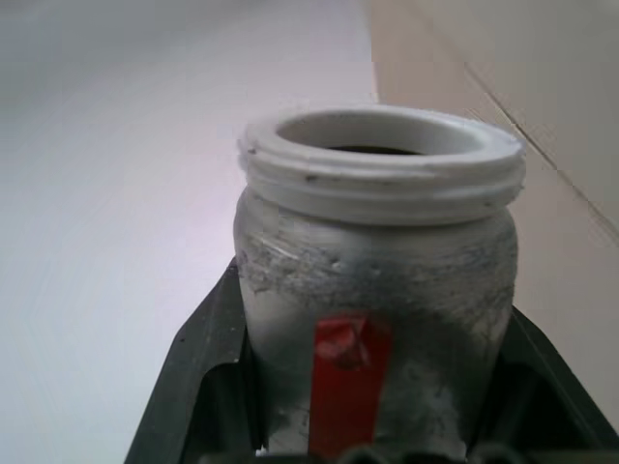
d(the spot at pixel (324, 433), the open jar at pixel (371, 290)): 2.5cm.
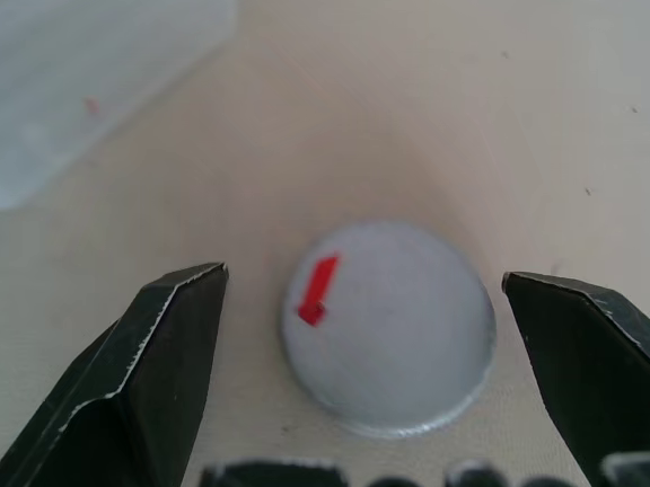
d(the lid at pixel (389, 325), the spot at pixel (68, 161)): 9.9cm.
